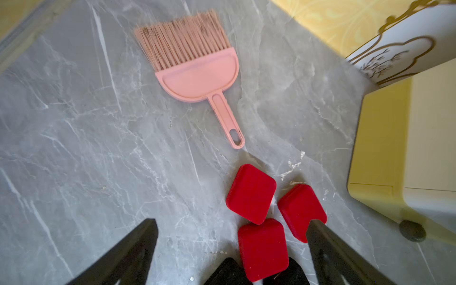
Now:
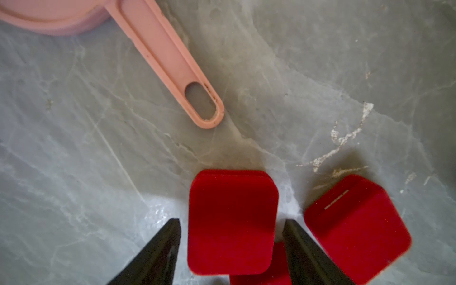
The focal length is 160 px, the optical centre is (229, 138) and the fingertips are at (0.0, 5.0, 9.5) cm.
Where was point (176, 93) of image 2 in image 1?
[226, 131]
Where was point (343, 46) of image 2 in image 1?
[291, 126]
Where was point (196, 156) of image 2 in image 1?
[228, 162]
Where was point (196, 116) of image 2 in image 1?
[232, 142]
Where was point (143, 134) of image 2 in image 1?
[207, 147]
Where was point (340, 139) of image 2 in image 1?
[292, 166]
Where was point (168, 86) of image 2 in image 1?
[224, 127]
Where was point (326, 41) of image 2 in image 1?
[284, 123]
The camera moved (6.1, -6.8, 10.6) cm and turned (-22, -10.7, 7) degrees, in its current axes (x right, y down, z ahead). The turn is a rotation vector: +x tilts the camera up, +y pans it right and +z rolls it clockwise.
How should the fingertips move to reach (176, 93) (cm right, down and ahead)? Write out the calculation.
In image 1: (226, 131)
Lens distortion: small
With the camera's turn undone = (226, 131) rotated by (22, 10.7, -7) degrees = (253, 63)
Shift in x = 253 − 176 = 77 px
Pixels from centre = 253 − 229 = 24 px
Depth = (focal length × move right − pixels from centre × move ahead) / shift = (160 × 6.1 − 24 × 10.6) / 77 = (976 − 254.4) / 77 = 721.6 / 77 = 9.4 cm
Right of the camera = (x − centre x) × depth / focal length = (176 − 229) × 9.4 / 160 = -3.1 cm
Down from the camera = (y − centre y) × depth / focal length = (93 − 138) × 9.4 / 160 = -2.6 cm
Offset = (right, down, depth) − fingertips = (-3.1, -2.6, 9.4) − (0.0, 5.0, 9.5) = (-3.1, -7.6, -0.1) cm
Between the fingers? no
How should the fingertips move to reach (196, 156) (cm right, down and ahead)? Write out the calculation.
In image 1: (228, 162)
Lens distortion: small
With the camera's turn undone = (228, 162) rotated by (22, 10.7, -7) degrees = (258, 98)
Shift in x = 258 − 196 = 62 px
Pixels from centre = 258 − 229 = 29 px
Depth = (focal length × move right − pixels from centre × move ahead) / shift = (160 × 6.1 − 29 × 10.6) / 62 = (976 − 307.4) / 62 = 668.6 / 62 = 10.8 cm
Right of the camera = (x − centre x) × depth / focal length = (196 − 229) × 10.8 / 160 = -2.2 cm
Down from the camera = (y − centre y) × depth / focal length = (156 − 138) × 10.8 / 160 = 1.2 cm
Offset = (right, down, depth) − fingertips = (-2.2, 1.2, 10.8) − (0.0, 5.0, 9.5) = (-2.2, -3.8, 1.3) cm
Between the fingers? no
